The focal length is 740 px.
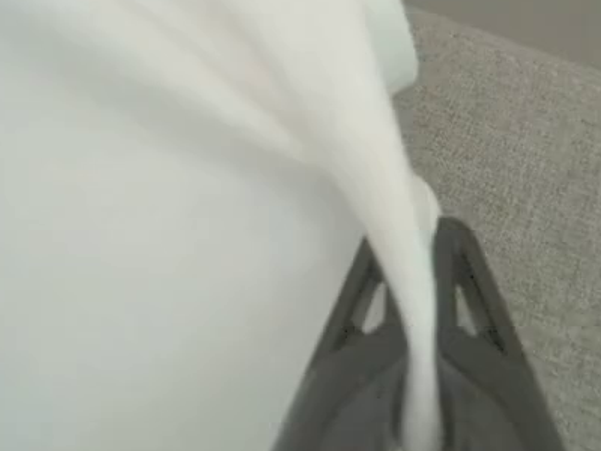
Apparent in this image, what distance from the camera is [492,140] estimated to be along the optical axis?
168mm

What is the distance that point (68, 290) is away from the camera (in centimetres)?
15.1

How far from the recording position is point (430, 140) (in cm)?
16.8

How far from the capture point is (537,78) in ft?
0.573

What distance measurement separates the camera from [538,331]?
0.486 feet

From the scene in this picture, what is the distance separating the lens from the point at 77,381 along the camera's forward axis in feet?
0.480
